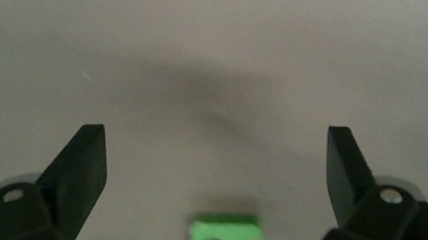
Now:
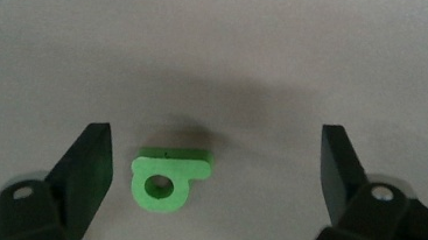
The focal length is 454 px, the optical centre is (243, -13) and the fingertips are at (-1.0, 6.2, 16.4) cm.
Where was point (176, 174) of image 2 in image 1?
[230, 237]
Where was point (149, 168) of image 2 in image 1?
[204, 231]
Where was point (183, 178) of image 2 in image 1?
out of view
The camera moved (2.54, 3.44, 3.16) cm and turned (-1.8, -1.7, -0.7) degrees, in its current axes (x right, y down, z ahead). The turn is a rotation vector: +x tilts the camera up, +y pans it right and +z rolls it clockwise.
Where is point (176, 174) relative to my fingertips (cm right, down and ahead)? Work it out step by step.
Same point in image 1: (230, 237)
Lens distortion: small
Without the rotation = (230, 237) rotated by (1.8, 1.7, 0.7) degrees = (241, 219)
Disparity in x = 241 - 176 = 65 px
Pixels from centre = 241 - 243 = -2 px
Depth = (focal length * move right - pixels from centre * move ahead) / disparity = (454 * 2.54 - (-2) * 3.16) / 65 = (1153.16 - (-6.32)) / 65 = 1159.48 / 65 = 17.8 cm
Right of the camera = (x - centre x) * depth / focal length = (176 - 243) * 17.8 / 454 = -2.6 cm
Down from the camera = (y - centre y) * depth / focal length = (174 - (-13)) * 17.8 / 454 = 7.3 cm
From the fingertips = (right, down, depth) - fingertips = (-2.6, 7.3, 17.8) - (-1.0, 6.2, 16.4) = (-1.6, 1.1, 1.4) cm
Between the fingers? maybe
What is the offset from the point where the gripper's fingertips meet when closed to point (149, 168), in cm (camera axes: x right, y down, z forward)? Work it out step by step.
Same point in image 1: (204, 231)
Lens distortion: small
Without the rotation = (204, 231) rotated by (1.8, 1.7, 0.7) degrees = (215, 212)
Disparity in x = 215 - 149 = 66 px
Pixels from centre = 215 - 243 = -28 px
Depth = (focal length * move right - pixels from centre * move ahead) / disparity = (454 * 2.54 - (-28) * 3.16) / 66 = (1153.16 - (-88.48)) / 66 = 1241.64 / 66 = 18.8 cm
Right of the camera = (x - centre x) * depth / focal length = (149 - 243) * 18.8 / 454 = -3.9 cm
Down from the camera = (y - centre y) * depth / focal length = (168 - (-13)) * 18.8 / 454 = 7.5 cm
From the fingertips = (right, down, depth) - fingertips = (-3.9, 7.5, 18.8) - (-1.0, 6.2, 16.4) = (-2.9, 1.3, 2.4) cm
Between the fingers? no
